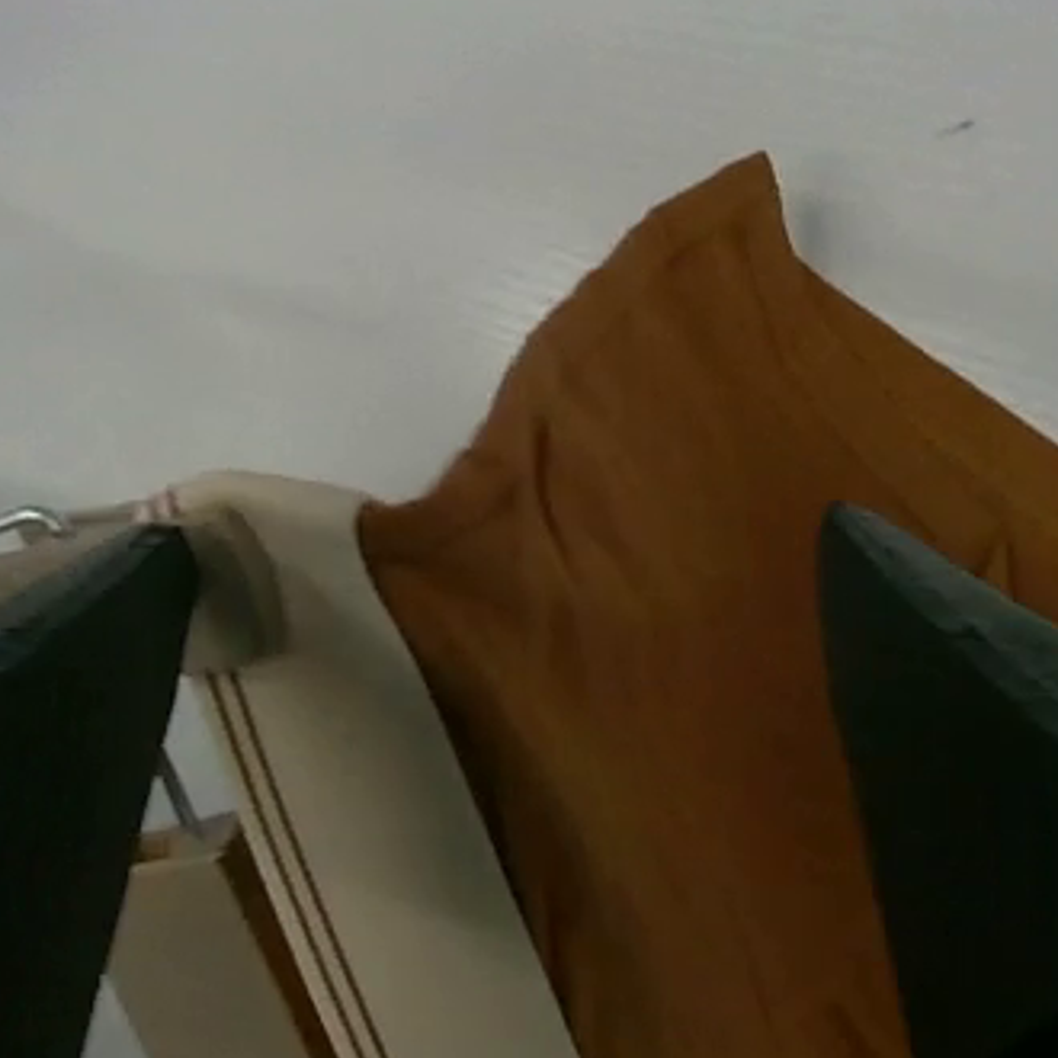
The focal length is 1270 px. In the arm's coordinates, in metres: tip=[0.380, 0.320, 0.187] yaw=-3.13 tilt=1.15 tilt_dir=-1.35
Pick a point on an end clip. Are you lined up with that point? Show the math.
End clip: pixel (245, 581)
Going straight down, the gripper lands at: (814, 608)
Error right in the image: about -0.029 m
Error up in the image: about -0.004 m
Image right, in the arm's axes = (cos(yaw), sin(yaw)) = (cos(-3.13), sin(-3.13)) = (-1.000, -0.012)
Image up, in the arm's axes = (-sin(yaw), cos(yaw)) = (0.012, -1.000)
Move = error right * image right + error up * image up = -0.029 * (-1.000, -0.012) + (-0.004) * (0.012, -1.000) = (0.029, 0.004) m
New position = tip + move = (0.380, 0.320) + (0.029, 0.004) = (0.409, 0.324) m
Length of the move = sqrt(0.029^2 + 0.004^2) = 0.029 m
Lined up (within 0.02 m)? 0.029 >= 0.02, so no
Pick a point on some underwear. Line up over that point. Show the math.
Underwear: pixel (796, 658)
Going straight down, the gripper lands at: (814, 608)
Error right in the image: about -0.004 m
Error up in the image: about -0.011 m
Image right, in the arm's axes = (cos(yaw), sin(yaw)) = (cos(-3.13), sin(-3.13)) = (-1.000, -0.012)
Image up, in the arm's axes = (-sin(yaw), cos(yaw)) = (0.012, -1.000)
Move = error right * image right + error up * image up = -0.004 * (-1.000, -0.012) + (-0.011) * (0.012, -1.000) = (0.004, 0.011) m
New position = tip + move = (0.380, 0.320) + (0.004, 0.011) = (0.384, 0.331) m
Length of the move = sqrt(0.004^2 + 0.011^2) = 0.012 m
Lined up before the move (within 0.02 m)? 0.012 < 0.02, so yes
